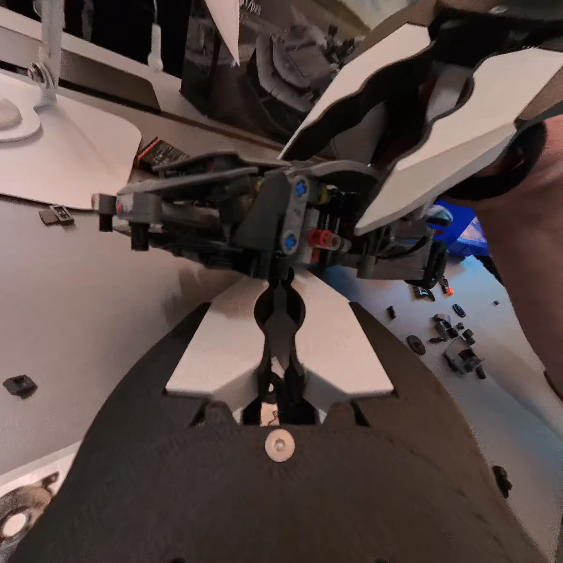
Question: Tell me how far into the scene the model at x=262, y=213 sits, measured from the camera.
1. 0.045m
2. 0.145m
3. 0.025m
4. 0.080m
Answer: 4. 0.080m

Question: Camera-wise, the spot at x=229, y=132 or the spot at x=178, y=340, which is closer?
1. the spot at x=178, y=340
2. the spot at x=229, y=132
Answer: 1. the spot at x=178, y=340

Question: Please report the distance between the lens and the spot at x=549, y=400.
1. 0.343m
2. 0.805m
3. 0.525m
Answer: 1. 0.343m

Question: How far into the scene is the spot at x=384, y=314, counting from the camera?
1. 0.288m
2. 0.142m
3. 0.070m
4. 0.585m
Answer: 1. 0.288m

